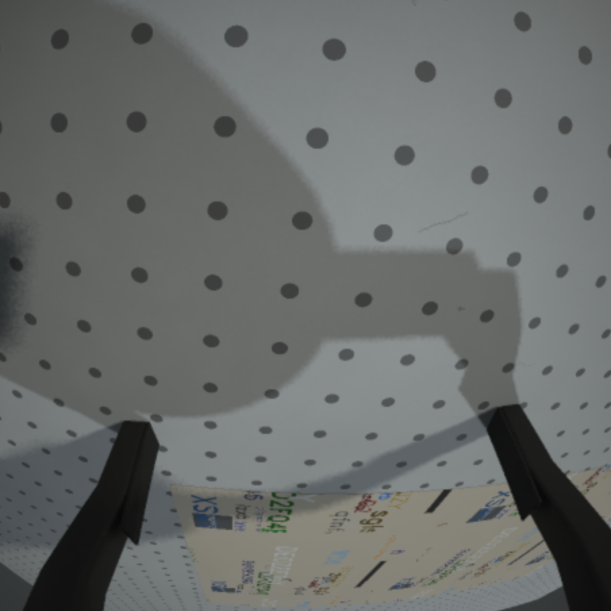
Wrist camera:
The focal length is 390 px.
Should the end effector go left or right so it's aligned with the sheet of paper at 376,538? Right
